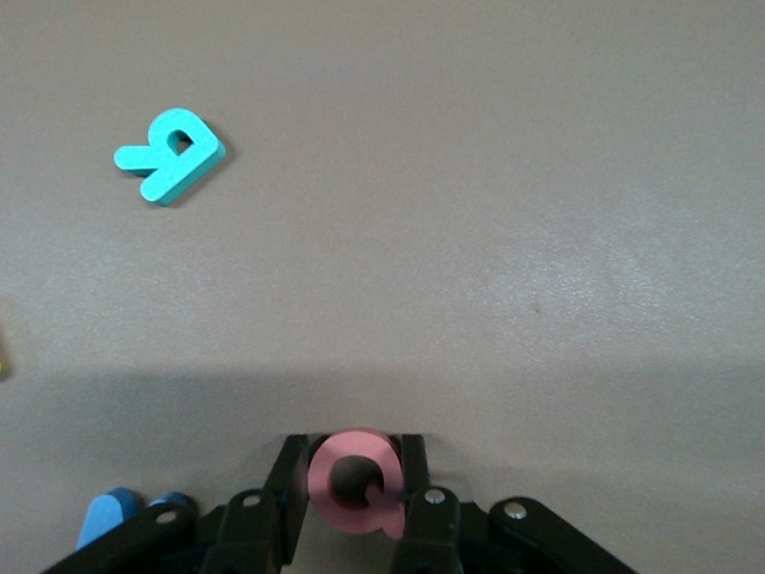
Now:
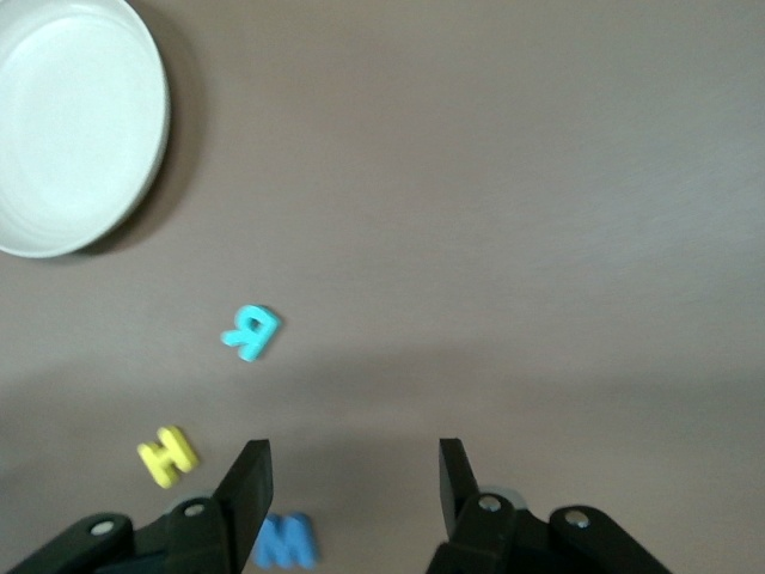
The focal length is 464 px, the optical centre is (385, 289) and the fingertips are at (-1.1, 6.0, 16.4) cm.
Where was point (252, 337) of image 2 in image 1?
[170, 164]
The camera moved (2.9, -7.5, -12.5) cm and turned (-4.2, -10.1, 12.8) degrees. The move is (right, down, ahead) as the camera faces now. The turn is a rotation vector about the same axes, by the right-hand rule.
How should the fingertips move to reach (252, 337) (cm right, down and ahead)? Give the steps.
Same point in image 1: (170, 164)
Lens distortion: small
With the camera's turn undone = (170, 164) rotated by (4.2, 10.1, -12.8) degrees = (235, 177)
Disparity in y = 177 − 337 = -160 px
Pixels from centre = 177 − 289 = -112 px
Depth = (focal length × move down − pixels from centre × move ahead) / disparity = (464 × (-7.5) − (-112) × (-12.5)) / (-160) = (-3480 − 1400) / (-160) = -4880 / (-160) = 30.5 cm
Right of the camera = (x − centre x) × depth / focal length = (252 − 385) × 30.5 / 464 = -8.7 cm
Down from the camera = (y − centre y) × depth / focal length = (337 − 289) × 30.5 / 464 = 3.2 cm
Offset = (right, down, depth) − fingertips = (-8.7, 3.2, 30.5) − (-1.1, 6.0, 16.4) = (-7.6, -2.8, 14.1) cm
If I closed now, would that point be between the fingertips? no
